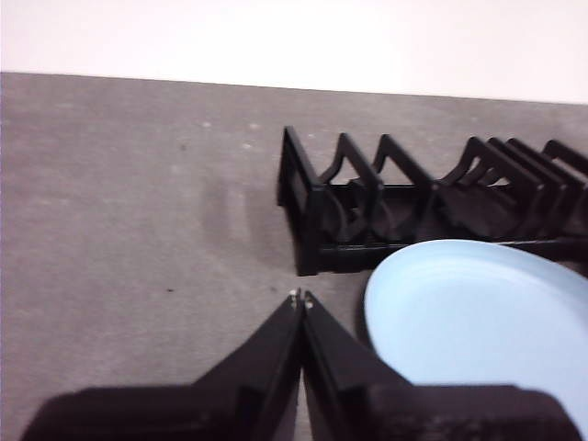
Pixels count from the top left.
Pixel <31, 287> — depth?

28.1 centimeters

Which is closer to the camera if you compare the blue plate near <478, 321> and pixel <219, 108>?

the blue plate near <478, 321>

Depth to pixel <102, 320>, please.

26.5 centimeters

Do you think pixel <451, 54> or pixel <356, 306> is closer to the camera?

pixel <356, 306>

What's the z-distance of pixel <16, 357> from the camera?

23.6 centimeters

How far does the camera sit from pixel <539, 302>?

32.9 centimeters

